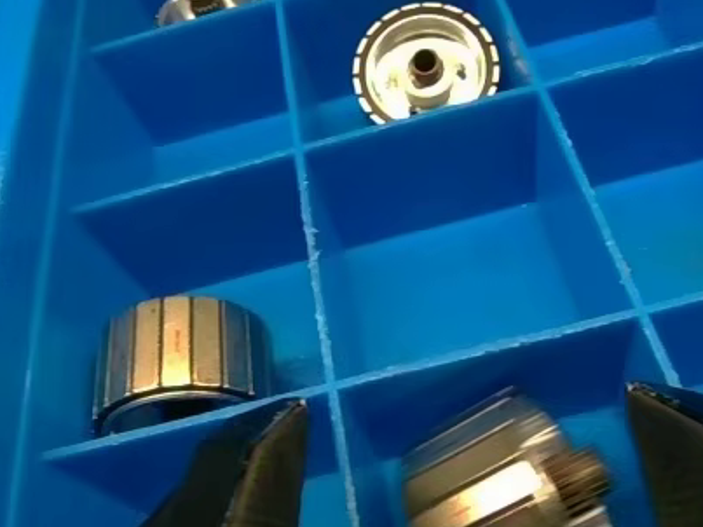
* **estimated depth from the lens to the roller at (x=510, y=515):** 4.0 inches.
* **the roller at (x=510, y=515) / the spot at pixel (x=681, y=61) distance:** 4.2 inches.
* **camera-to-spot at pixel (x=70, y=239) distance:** 5.9 inches.
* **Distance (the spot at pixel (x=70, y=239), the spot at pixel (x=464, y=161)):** 3.5 inches.
